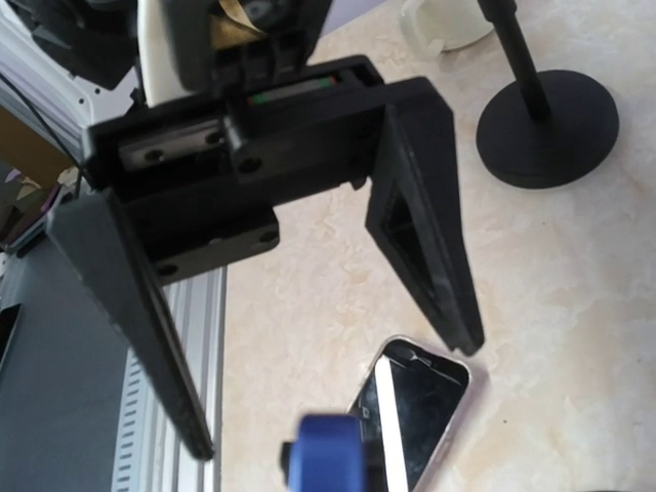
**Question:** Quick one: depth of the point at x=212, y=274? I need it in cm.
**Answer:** 52 centimeters

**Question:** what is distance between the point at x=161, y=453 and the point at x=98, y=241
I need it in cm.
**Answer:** 36 centimeters

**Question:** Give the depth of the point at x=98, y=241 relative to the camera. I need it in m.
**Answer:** 0.13 meters

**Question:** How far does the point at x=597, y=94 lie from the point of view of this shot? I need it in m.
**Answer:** 0.36 meters

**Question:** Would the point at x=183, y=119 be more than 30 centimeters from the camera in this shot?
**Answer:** nope

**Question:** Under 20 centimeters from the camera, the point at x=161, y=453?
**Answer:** nope

